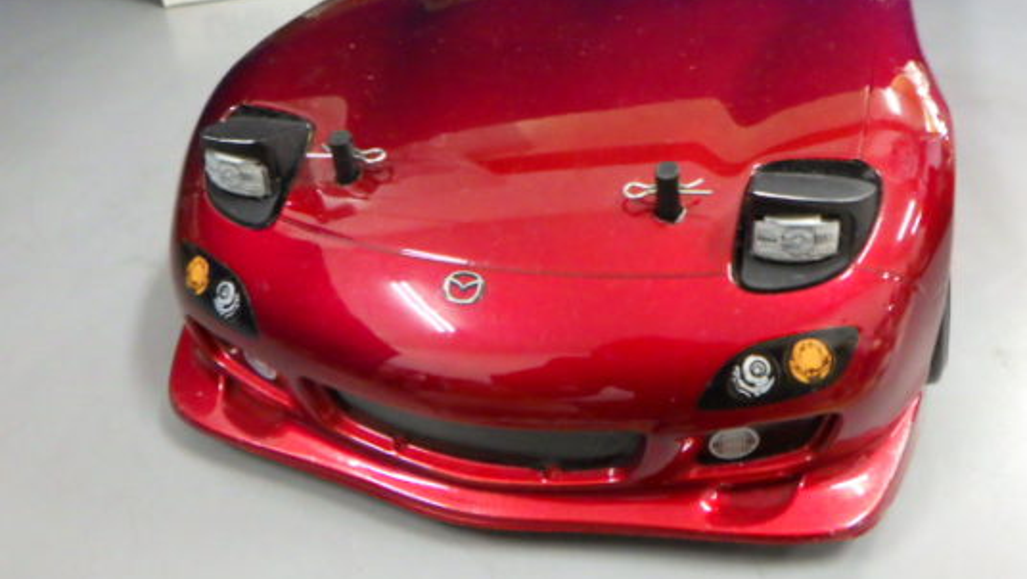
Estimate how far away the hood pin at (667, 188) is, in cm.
19.9
